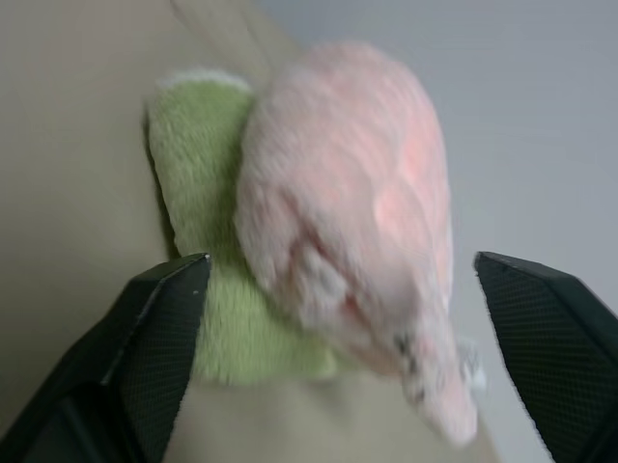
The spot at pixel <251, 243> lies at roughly 4.4 inches from the camera.
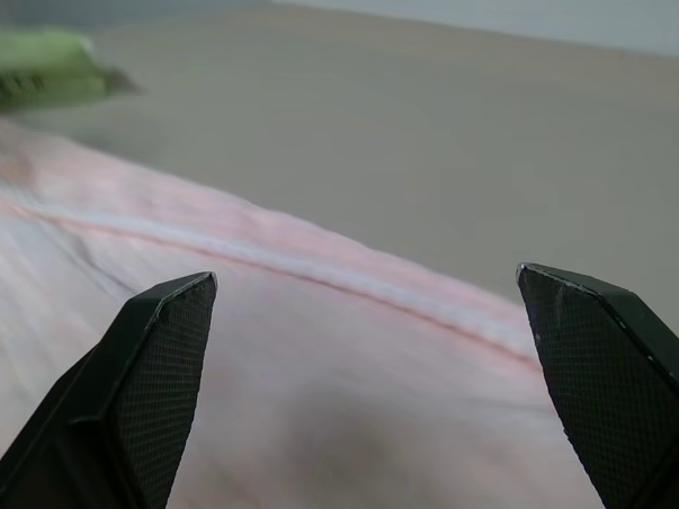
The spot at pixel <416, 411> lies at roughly 6.1 inches from the camera.
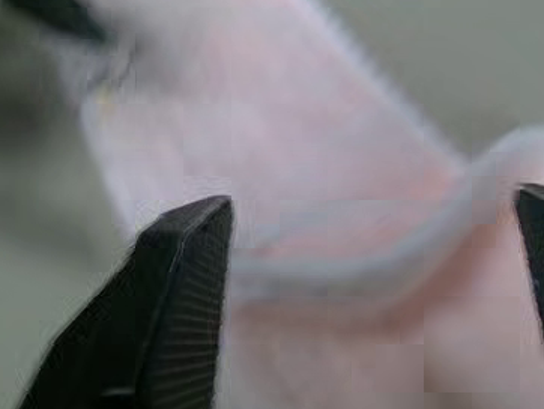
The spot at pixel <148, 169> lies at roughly 8.7 inches from the camera.
